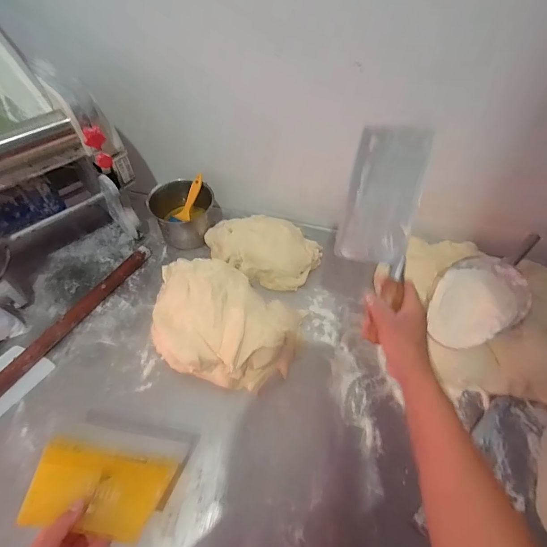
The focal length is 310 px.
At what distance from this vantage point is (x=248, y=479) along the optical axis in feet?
1.681

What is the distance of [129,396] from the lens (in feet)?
1.900

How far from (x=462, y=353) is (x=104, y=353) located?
69.8 cm

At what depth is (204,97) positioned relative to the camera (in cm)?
87.8

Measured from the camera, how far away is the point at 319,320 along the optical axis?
2.253 ft

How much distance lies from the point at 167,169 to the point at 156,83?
8.80 inches

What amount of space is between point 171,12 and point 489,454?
3.829ft

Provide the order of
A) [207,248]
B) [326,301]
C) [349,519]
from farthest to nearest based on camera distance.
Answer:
[207,248], [326,301], [349,519]

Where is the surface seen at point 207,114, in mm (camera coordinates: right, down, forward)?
(-192, -465, 904)

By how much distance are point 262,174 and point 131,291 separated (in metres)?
0.556

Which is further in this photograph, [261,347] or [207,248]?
[207,248]

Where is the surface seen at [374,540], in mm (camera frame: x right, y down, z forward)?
(157, 414, 480)

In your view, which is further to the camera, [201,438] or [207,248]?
[207,248]

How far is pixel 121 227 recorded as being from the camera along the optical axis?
81.9 centimetres

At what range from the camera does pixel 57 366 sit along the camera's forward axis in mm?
612

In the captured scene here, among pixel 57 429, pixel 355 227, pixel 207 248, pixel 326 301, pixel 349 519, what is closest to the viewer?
pixel 355 227

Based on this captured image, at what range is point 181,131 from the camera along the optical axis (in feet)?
2.948

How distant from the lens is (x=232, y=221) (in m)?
0.755

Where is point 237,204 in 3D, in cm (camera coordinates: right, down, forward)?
(-12.2, -23.0, 103.0)

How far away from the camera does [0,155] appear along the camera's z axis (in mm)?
504

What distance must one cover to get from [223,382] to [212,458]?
122 mm

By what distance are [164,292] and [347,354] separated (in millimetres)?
392

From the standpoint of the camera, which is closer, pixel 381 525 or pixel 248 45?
pixel 381 525
